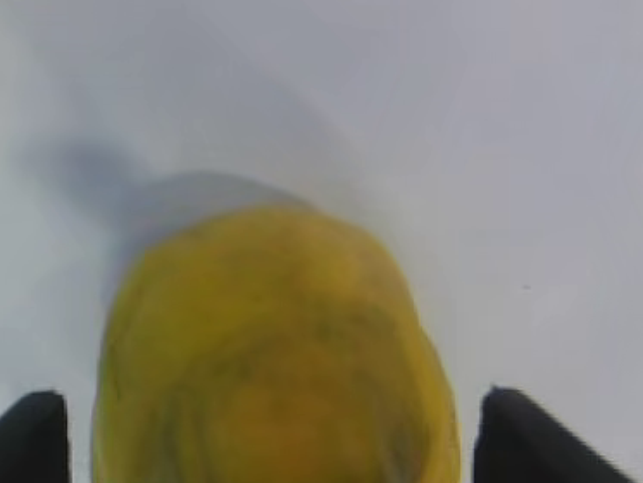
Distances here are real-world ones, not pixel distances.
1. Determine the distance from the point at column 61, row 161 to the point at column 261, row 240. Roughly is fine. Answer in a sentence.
The straight-line distance between the point at column 61, row 161 and the point at column 261, row 240 is 4 cm.
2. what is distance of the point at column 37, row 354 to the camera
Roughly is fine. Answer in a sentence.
From where the picture was taken, the point at column 37, row 354 is about 17 cm away.
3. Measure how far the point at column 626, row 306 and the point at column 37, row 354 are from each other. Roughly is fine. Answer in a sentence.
The 3D distance between the point at column 626, row 306 and the point at column 37, row 354 comes to 13 cm.
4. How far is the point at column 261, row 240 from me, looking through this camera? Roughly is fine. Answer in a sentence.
The range from the camera to the point at column 261, row 240 is 14 cm.
